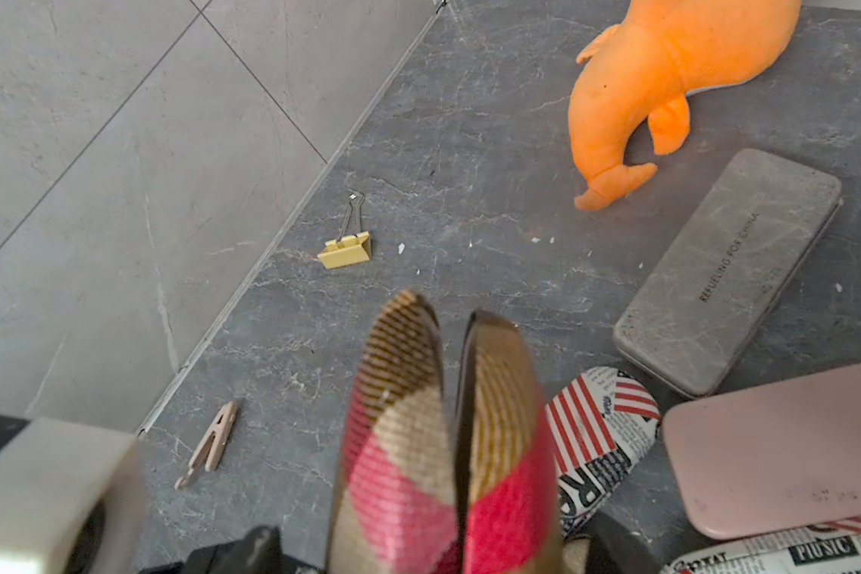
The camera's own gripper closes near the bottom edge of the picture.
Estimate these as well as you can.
Sideways, where's the grey-brown case @ column 686, row 327 compared to the fingertips? A rough figure will do. Don't use digits. Right by fifteen centimetres.
How far are the fingers' ends from the pink case @ column 847, row 441? A rough figure will do. Don't use digits. Twenty-eight centimetres.
distance camera the grey-brown case @ column 686, row 327
A rough figure will do. Don't use digits. Thirty-two centimetres.
